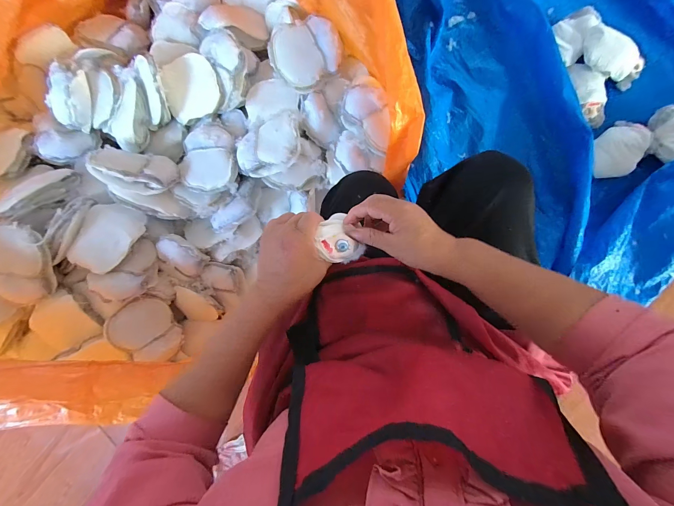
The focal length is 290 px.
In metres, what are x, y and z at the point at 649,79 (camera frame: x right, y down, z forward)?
(0.879, -0.488, 0.816)

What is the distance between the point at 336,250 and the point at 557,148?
29.77 inches

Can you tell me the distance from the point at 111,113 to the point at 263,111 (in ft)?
1.21

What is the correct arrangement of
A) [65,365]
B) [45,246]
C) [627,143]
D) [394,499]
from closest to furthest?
[394,499] < [65,365] < [45,246] < [627,143]

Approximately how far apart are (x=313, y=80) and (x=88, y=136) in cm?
60.1

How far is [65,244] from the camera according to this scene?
25.64 inches

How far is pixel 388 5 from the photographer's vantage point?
0.54 metres

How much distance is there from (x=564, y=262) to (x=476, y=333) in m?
0.53

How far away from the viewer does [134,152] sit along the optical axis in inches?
28.89

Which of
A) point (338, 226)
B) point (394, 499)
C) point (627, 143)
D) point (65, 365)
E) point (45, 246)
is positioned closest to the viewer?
point (394, 499)

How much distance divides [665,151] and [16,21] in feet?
5.47

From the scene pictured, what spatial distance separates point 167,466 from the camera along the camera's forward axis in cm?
24.7

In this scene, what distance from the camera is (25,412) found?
47.0 cm

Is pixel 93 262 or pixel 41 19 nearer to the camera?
pixel 93 262

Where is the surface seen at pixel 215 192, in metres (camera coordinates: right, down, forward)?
(-0.302, -0.150, 0.715)

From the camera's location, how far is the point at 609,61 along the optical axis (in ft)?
2.46

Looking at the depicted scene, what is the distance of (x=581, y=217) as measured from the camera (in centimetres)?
71.9

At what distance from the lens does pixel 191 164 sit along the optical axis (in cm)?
71.4

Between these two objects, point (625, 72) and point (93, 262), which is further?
point (625, 72)

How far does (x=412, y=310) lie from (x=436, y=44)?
83.7cm

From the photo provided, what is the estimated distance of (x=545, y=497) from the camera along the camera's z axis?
0.17 metres

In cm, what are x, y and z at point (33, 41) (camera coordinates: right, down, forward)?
(-81.5, -56.7, 77.8)

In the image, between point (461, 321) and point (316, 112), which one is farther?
point (316, 112)
